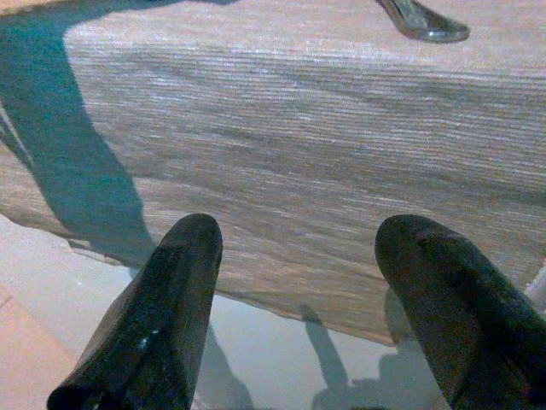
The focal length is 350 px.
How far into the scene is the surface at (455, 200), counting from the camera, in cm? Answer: 12.1
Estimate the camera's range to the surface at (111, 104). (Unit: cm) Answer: 15.1
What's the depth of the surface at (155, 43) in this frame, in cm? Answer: 12.9
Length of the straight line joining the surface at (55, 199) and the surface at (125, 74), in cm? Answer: 12.2
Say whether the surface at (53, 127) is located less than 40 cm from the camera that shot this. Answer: yes
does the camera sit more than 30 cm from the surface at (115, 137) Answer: no
